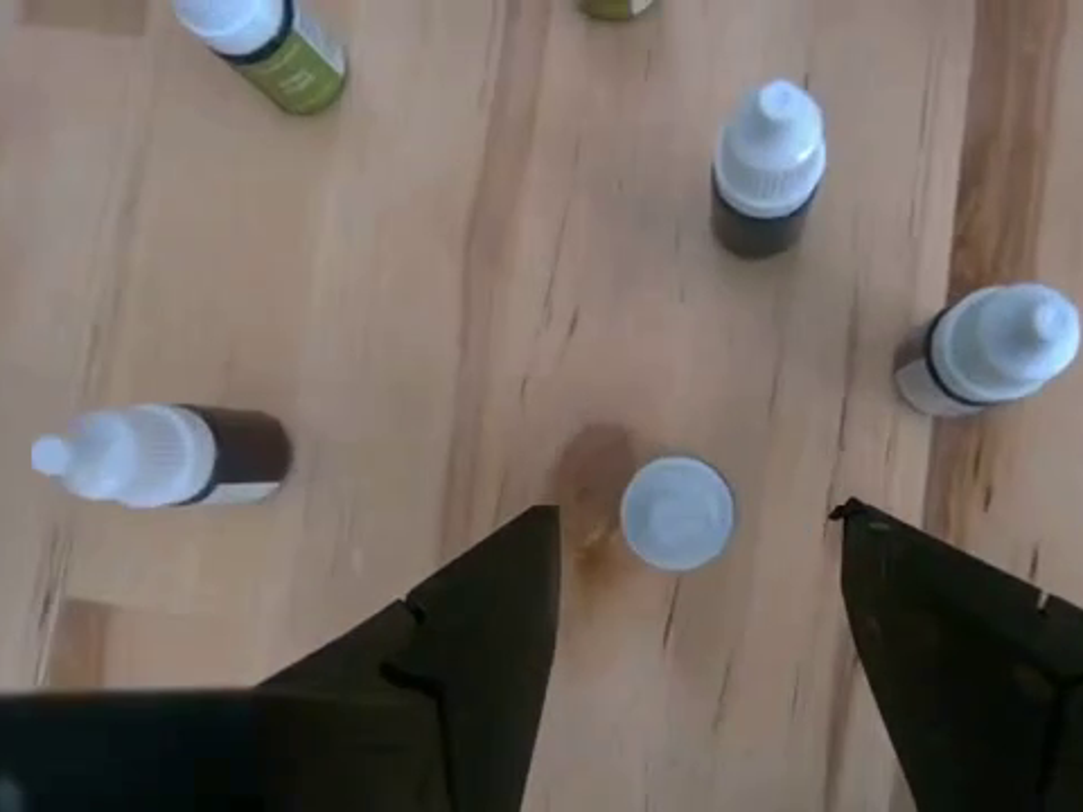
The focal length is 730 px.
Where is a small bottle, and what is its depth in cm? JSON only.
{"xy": [154, 454], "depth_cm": 11.8}
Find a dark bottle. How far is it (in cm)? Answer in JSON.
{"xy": [770, 161], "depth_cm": 10.9}
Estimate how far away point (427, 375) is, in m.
0.152
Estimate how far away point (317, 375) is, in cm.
15.4
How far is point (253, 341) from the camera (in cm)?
15.6
